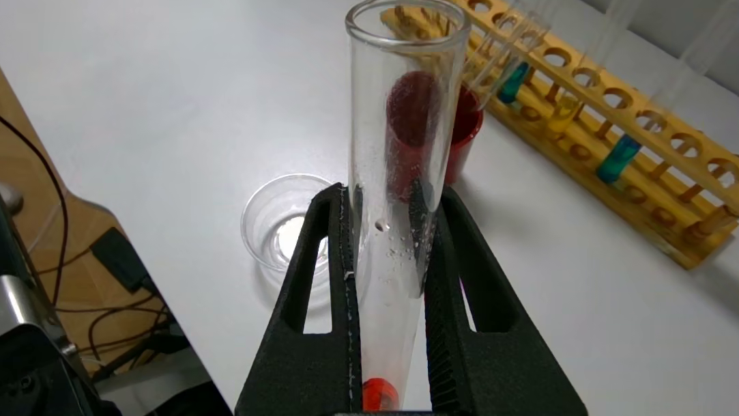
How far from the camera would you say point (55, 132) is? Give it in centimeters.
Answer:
Around 42.8 centimeters.
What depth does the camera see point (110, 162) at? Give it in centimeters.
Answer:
Around 41.5 centimeters.
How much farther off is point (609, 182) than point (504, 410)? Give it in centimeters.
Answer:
Around 30.7 centimeters.
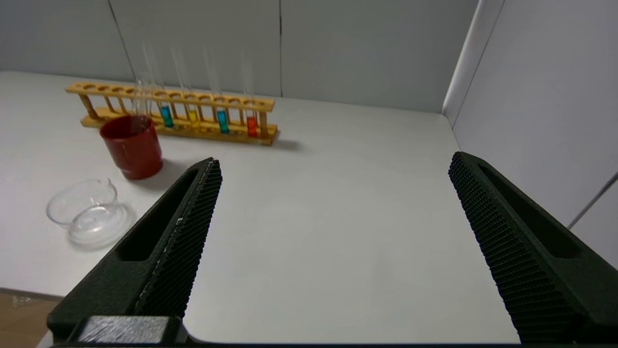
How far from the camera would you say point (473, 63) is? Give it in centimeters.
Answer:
Around 62.8 centimeters.
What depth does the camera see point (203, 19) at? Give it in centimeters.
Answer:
Around 70.5 centimeters.
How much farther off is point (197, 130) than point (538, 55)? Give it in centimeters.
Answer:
Around 22.3 centimeters.
